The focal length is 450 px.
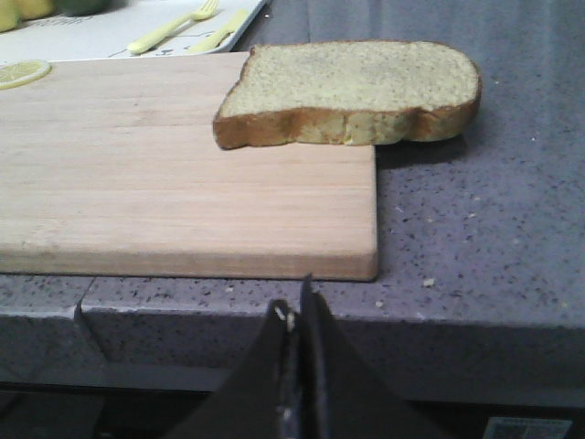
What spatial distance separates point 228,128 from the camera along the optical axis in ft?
0.775

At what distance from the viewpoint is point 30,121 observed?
0.298 metres

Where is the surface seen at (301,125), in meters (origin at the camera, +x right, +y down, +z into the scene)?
(0.006, -0.044, 0.238)

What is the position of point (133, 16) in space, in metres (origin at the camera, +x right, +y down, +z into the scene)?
(-0.192, -0.238, 0.561)

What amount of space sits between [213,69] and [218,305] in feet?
0.738

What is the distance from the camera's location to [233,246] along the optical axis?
7.10 inches

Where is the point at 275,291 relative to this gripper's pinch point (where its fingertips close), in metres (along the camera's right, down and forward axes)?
(-0.009, 0.001, 0.062)

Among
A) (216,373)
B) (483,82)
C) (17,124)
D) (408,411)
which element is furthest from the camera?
(483,82)

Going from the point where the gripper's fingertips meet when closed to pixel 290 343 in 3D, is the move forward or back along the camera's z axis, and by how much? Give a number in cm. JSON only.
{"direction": "back", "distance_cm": 2.6}

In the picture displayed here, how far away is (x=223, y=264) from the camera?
18.3cm

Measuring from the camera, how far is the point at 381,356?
173 millimetres

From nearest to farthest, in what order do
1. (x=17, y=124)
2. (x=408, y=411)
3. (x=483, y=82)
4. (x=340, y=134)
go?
(x=408, y=411) → (x=340, y=134) → (x=17, y=124) → (x=483, y=82)

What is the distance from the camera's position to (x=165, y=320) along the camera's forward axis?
179 millimetres

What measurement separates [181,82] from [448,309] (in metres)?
0.249

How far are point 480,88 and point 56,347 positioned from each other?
242 mm

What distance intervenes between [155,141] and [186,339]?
0.124m

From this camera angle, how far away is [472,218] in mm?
203

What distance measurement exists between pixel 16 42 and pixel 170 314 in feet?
1.595

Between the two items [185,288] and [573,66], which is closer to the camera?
[185,288]

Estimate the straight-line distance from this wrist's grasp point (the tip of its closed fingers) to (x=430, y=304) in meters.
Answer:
0.070

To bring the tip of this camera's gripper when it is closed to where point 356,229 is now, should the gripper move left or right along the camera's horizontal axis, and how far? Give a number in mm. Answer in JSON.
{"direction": "right", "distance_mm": 24}

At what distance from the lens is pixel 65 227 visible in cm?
20.1

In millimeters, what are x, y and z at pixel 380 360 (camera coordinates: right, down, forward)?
(35, 58, 174)

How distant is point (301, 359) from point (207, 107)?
22.3cm

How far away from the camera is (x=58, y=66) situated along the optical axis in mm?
383

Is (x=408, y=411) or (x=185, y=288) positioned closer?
(x=408, y=411)

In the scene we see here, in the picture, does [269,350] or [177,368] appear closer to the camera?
[269,350]
